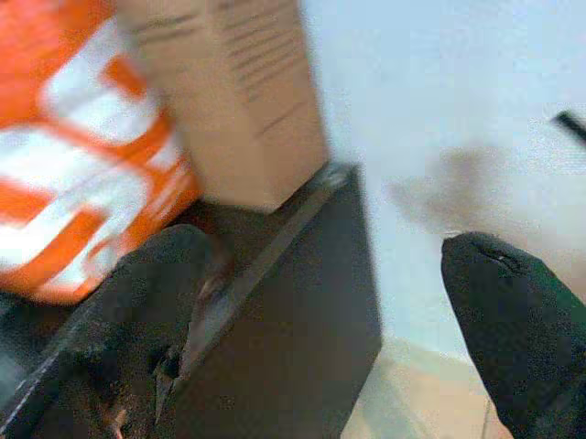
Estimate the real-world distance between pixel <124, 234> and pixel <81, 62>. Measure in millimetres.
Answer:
They're about 229 millimetres apart.
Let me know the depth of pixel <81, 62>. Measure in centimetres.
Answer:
That's 45.5 centimetres.
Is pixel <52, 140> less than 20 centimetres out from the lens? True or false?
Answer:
False.
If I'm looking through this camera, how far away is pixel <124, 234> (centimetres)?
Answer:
Depth: 53.3 centimetres.
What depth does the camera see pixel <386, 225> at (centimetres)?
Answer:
The depth is 72.6 centimetres.
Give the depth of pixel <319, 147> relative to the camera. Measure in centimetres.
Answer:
Looks like 64.5 centimetres.
